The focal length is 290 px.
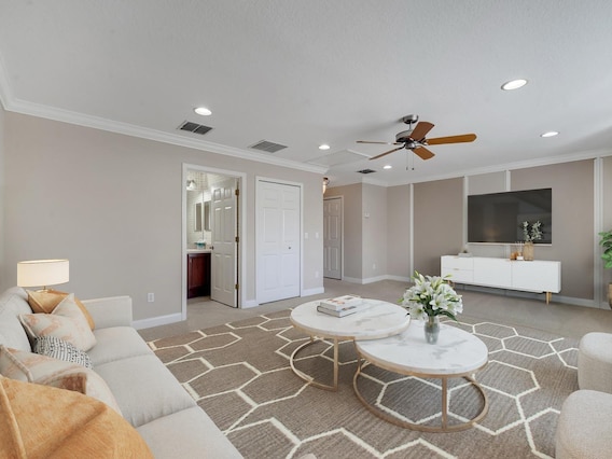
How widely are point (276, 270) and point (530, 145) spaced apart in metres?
4.28

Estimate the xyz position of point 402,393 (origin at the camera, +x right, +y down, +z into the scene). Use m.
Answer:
(0.70, 1.19, 2.11)

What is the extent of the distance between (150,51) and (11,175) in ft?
6.71

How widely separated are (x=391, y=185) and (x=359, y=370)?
5569 mm

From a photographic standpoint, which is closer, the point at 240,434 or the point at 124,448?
the point at 124,448

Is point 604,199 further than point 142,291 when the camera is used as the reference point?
Yes

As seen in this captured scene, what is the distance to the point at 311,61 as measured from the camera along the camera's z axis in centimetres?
215

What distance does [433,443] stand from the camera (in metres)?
1.64

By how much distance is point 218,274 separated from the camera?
5.02 meters

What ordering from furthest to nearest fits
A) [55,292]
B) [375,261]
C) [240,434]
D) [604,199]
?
[375,261] → [604,199] → [55,292] → [240,434]

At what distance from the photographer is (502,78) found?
2.33m

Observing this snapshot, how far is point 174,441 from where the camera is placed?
1059 mm

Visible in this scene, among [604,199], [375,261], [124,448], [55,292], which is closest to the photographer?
[124,448]

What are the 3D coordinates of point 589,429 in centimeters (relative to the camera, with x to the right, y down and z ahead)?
(116, 82, 118)

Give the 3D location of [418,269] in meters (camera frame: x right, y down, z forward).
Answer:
(2.56, 0.92, 6.59)

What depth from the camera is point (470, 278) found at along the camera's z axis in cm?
536

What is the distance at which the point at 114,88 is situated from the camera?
2.56 m

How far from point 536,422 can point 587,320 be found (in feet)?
10.0

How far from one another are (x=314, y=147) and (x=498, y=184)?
3.69 metres

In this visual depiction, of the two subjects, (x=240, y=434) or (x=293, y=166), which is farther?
(x=293, y=166)

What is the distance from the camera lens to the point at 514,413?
1897 millimetres

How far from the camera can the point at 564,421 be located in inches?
49.7

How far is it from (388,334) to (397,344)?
0.10 m
